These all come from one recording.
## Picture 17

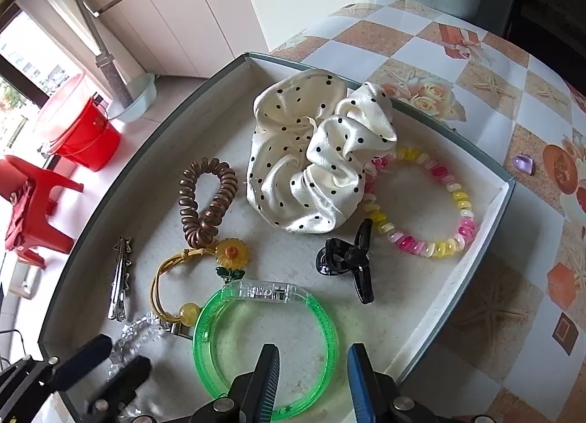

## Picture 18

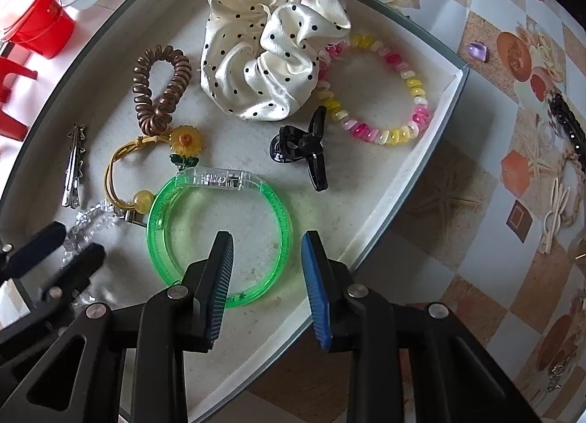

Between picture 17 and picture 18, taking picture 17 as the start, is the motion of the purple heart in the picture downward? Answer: no
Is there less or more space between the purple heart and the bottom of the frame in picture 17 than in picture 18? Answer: less
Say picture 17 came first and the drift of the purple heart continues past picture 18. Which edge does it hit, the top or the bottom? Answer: the top
